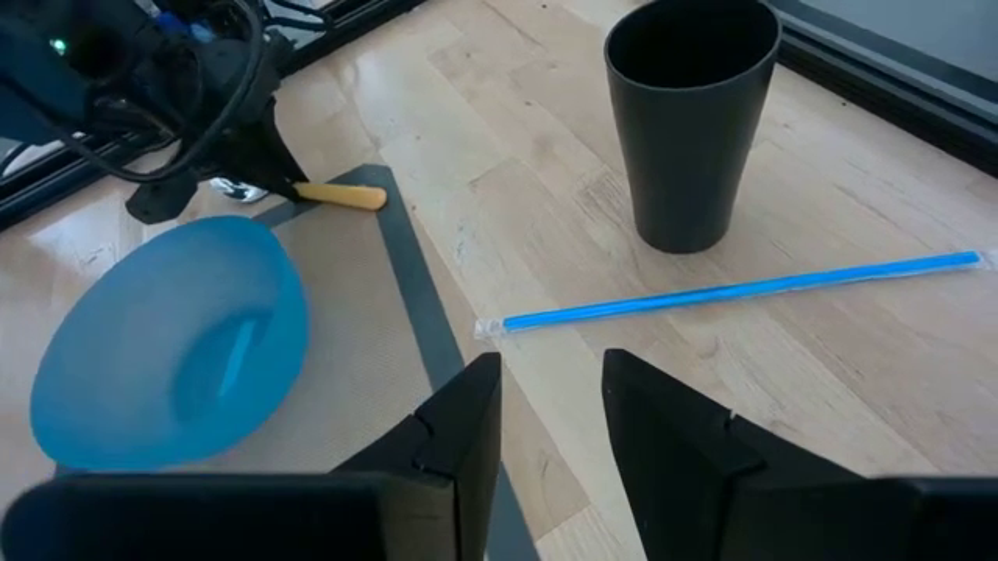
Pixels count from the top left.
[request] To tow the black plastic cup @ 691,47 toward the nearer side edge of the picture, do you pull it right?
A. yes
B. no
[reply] A. yes
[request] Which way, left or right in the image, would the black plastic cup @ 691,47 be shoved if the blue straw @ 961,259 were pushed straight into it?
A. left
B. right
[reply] A. left
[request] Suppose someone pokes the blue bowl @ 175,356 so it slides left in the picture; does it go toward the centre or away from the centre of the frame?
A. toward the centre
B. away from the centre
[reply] B. away from the centre
